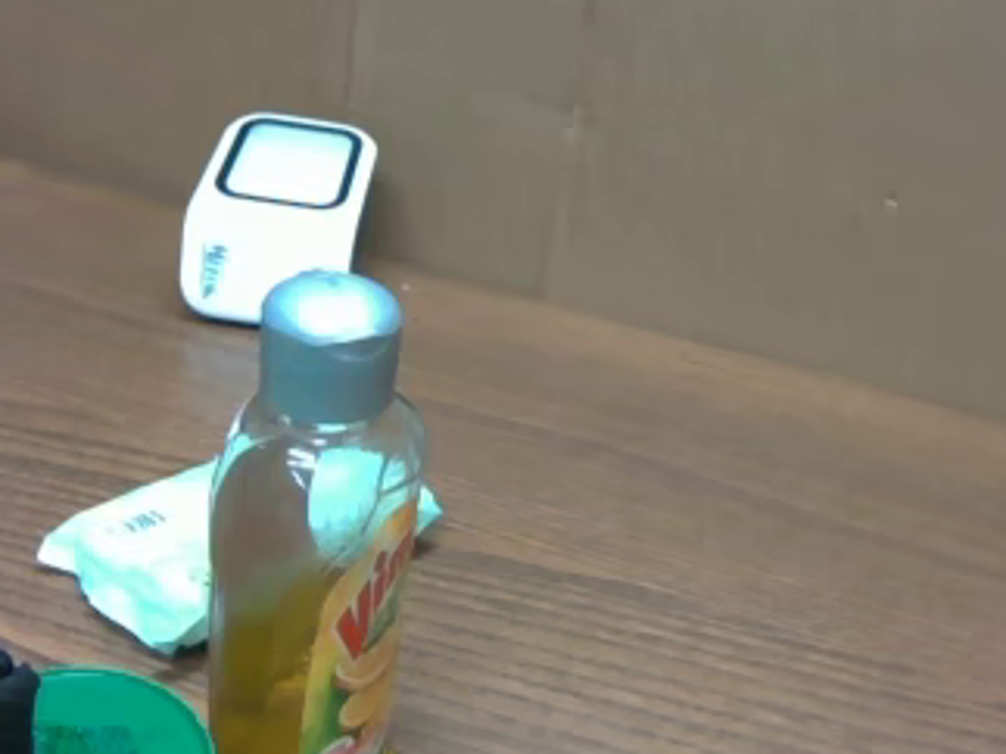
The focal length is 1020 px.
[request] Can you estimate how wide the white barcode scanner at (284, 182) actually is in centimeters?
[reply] 9.0 centimetres.
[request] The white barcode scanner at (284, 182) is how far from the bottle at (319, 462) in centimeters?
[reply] 37.2 centimetres.
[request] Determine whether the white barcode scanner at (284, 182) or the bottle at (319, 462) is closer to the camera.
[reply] The bottle.
